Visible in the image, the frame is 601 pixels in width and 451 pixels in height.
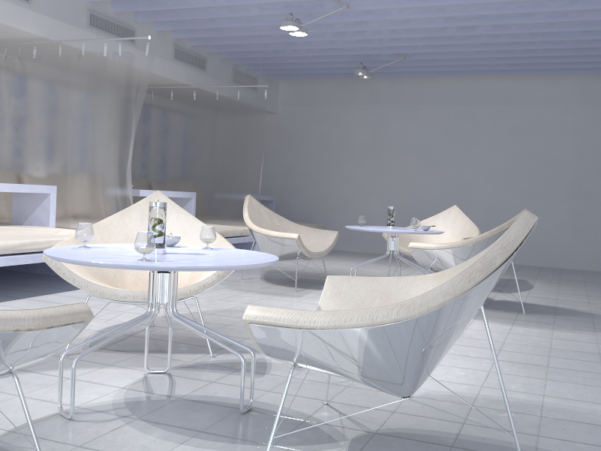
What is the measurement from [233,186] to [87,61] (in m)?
2.45

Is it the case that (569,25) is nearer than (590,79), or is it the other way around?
(569,25)

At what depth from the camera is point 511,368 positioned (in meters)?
3.15

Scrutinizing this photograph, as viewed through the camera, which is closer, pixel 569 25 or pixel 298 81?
pixel 569 25

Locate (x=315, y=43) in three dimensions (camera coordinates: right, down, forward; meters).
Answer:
(0.17, -2.06, 7.53)

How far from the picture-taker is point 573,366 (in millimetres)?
3234

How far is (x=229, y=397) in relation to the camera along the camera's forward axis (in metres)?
2.51

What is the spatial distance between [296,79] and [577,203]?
4.37m

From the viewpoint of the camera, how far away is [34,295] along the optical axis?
460 cm

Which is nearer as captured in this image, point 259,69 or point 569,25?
point 569,25

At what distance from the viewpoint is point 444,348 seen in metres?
1.86

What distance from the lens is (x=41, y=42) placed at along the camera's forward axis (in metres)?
5.72

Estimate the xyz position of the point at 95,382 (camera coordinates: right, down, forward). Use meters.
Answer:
(-0.80, 0.61, 2.63)

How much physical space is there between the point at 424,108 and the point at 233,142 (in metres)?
3.12

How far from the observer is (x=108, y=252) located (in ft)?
7.75

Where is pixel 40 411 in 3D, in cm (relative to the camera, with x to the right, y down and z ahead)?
(-87, 62, 227)

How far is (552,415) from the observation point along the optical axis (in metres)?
2.46

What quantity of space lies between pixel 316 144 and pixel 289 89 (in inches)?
37.1

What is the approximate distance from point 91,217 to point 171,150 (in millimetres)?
2443

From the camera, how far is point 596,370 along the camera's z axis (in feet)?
10.4

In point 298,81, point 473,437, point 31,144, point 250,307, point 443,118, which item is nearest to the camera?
point 250,307

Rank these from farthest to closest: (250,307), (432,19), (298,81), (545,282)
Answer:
(298,81), (545,282), (432,19), (250,307)

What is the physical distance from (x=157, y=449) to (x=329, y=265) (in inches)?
222
